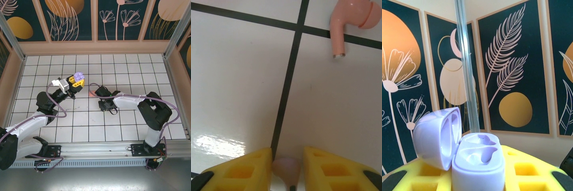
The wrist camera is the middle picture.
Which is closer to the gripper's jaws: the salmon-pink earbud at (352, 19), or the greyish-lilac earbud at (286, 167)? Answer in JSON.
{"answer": "greyish-lilac earbud"}
